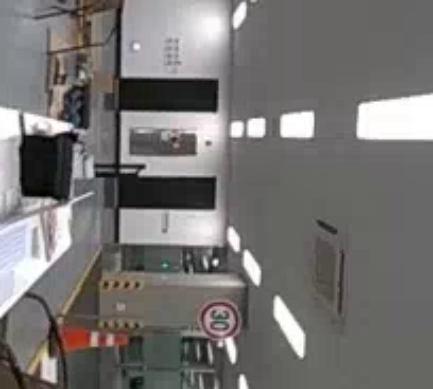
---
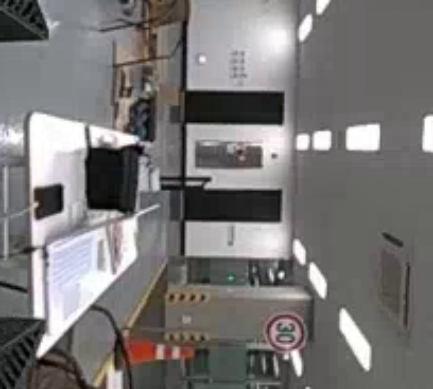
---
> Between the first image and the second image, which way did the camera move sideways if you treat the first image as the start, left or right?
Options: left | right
left
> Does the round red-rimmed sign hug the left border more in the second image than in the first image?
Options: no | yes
no
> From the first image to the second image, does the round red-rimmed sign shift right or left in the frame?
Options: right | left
right
